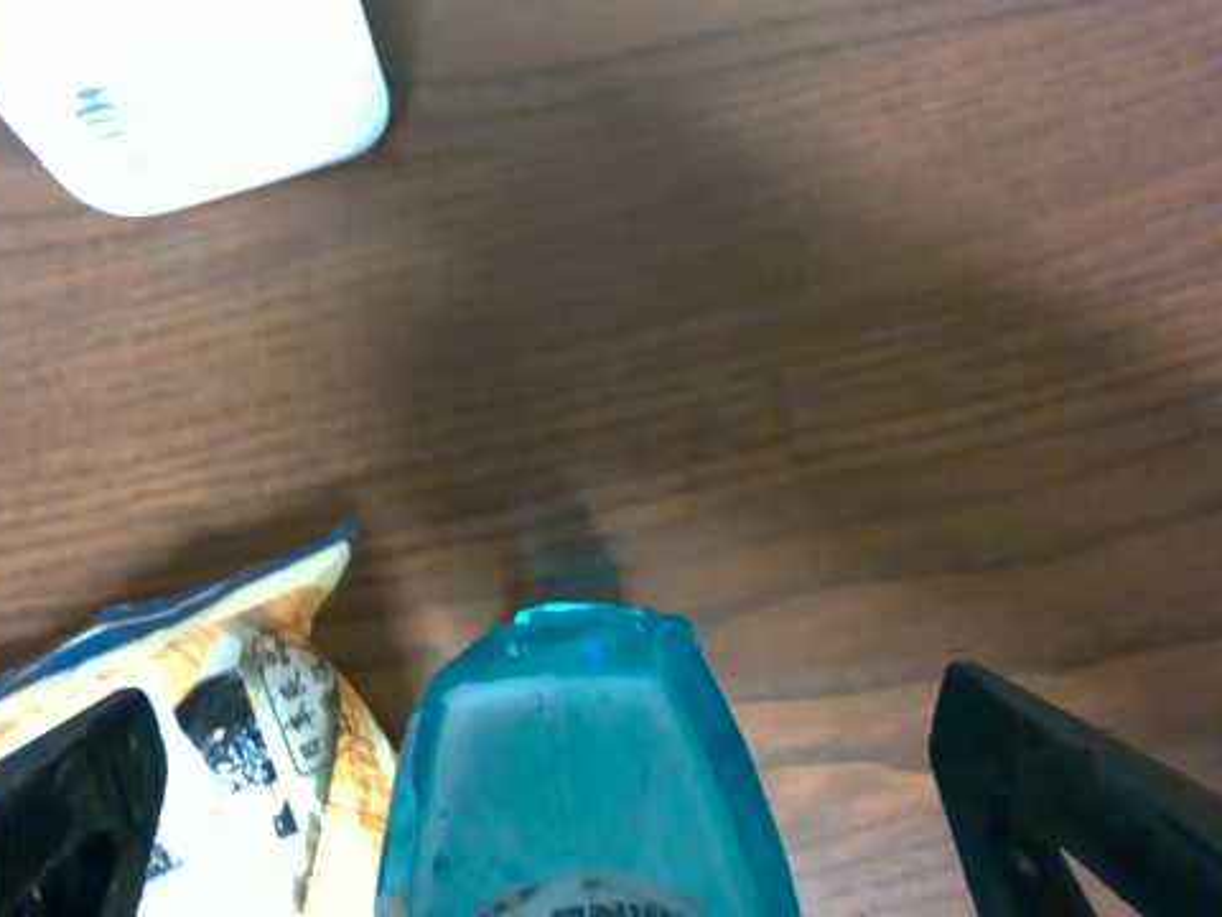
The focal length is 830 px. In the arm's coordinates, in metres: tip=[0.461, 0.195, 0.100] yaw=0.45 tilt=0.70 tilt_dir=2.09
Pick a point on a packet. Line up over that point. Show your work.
Packet: pixel (266, 849)
Where the gripper would land: (554, 721)
Offset right in the picture ≈ -0.047 m
Offset up in the picture ≈ -0.019 m
Picture right, in the arm's axes = (cos(yaw), sin(yaw)) = (cos(0.45), sin(0.45)) = (0.900, 0.435)
Picture up, in the arm's axes = (-sin(yaw), cos(yaw)) = (-0.435, 0.900)
Move = offset right × picture right + offset up × picture up = -0.047 × (0.900, 0.435) + (-0.019) × (-0.435, 0.900) = (-0.034, -0.038) m
New position = tip + move = (0.461, 0.195) + (-0.034, -0.038) = (0.427, 0.157) m
Distance to move = √((-0.034)² + (-0.038)²) = 0.051 m
Lined up before moving (within 0.02 m)? 0.051 ≥ 0.02, so no
